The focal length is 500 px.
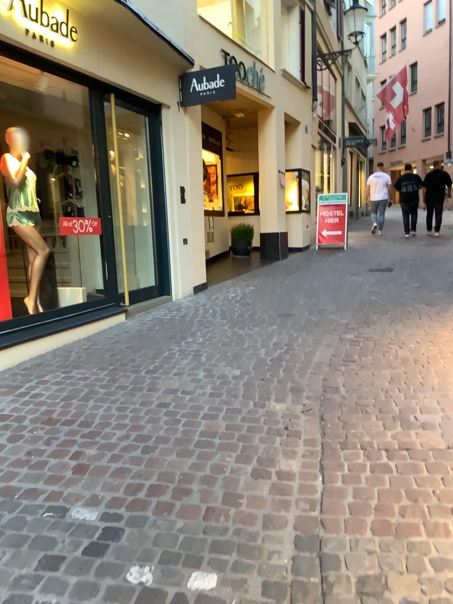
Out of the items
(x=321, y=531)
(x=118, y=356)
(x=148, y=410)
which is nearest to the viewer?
(x=321, y=531)

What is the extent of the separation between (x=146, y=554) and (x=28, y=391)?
5.96 ft

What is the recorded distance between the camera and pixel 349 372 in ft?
11.4

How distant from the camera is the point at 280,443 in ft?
8.42

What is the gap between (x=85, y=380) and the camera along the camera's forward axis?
3.46 metres

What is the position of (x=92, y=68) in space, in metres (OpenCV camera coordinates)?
(-1.23, -2.10, 4.65)

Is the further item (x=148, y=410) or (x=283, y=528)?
(x=148, y=410)

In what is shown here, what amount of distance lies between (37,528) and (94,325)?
291 centimetres

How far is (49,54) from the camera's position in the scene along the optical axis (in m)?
4.11

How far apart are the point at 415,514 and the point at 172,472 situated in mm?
1047

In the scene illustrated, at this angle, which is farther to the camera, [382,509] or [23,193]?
[23,193]

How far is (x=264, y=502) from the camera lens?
2.09m

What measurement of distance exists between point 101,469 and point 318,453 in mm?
1039

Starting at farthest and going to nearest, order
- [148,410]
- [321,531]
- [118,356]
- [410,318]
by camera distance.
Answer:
[410,318] → [118,356] → [148,410] → [321,531]

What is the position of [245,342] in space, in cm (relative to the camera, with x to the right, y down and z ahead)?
(17, 40, 426)

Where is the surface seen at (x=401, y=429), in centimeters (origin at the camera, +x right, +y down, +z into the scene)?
(90, 69, 258)

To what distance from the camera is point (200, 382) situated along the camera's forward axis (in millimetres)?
3398

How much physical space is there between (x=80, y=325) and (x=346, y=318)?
251 cm

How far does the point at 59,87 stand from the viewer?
4559 millimetres

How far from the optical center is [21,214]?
15.3 feet

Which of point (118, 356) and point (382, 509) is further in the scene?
point (118, 356)

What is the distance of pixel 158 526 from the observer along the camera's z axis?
6.37ft

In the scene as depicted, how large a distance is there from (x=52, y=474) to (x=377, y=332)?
2.95 metres
